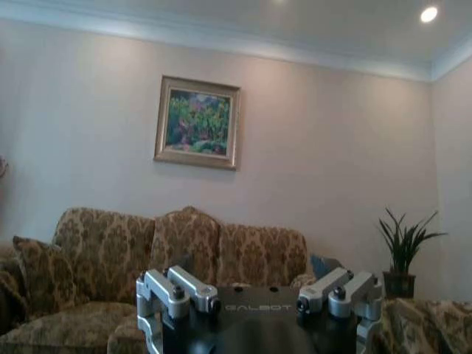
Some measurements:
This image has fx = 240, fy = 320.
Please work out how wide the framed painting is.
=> 0.82 metres
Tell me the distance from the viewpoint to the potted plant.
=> 2.13 metres
